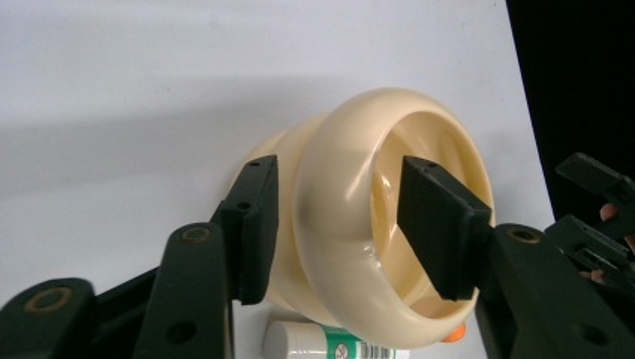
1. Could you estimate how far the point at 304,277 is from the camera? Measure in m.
0.112 m
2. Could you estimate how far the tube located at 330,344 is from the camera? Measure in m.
0.175 m
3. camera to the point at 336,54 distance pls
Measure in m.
0.234 m
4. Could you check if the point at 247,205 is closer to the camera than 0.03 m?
no
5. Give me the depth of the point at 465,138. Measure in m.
0.145 m
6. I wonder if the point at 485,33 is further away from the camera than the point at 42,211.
yes
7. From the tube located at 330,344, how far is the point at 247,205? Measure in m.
0.130 m
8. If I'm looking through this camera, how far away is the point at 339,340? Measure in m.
0.180 m
